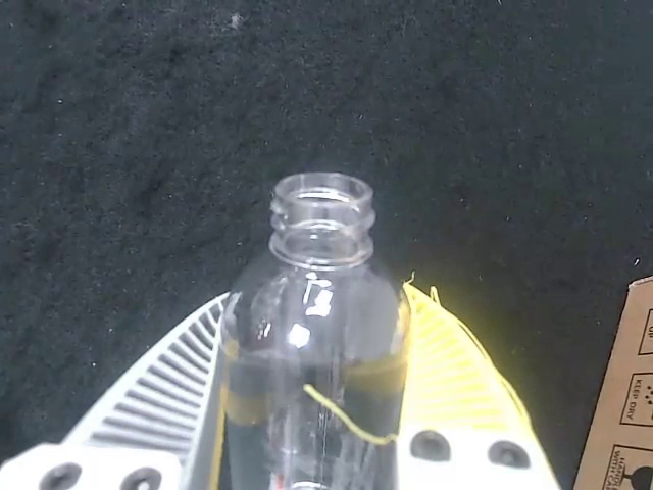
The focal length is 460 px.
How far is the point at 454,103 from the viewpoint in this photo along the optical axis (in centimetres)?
23.3

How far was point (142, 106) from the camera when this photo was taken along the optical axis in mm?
199

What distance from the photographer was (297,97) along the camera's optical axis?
8.48 inches

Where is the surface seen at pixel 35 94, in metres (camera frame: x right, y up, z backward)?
(-0.115, 0.059, -0.191)

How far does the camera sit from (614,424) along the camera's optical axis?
0.182m

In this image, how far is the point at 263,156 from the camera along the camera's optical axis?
0.203 meters

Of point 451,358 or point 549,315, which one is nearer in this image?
point 451,358

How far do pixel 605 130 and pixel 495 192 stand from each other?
81 millimetres

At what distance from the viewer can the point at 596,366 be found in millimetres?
204

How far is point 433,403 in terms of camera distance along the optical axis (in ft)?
0.300

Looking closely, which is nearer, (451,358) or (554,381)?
(451,358)

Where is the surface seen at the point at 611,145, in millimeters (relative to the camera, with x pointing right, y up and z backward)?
(156, 49, -245)

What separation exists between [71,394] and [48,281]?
0.138 feet

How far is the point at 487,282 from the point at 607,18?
19.0cm

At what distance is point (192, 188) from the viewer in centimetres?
19.3

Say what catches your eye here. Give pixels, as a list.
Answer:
- uncapped bottle (317, 369)

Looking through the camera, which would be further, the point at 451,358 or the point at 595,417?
the point at 595,417

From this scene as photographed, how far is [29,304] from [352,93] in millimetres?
162
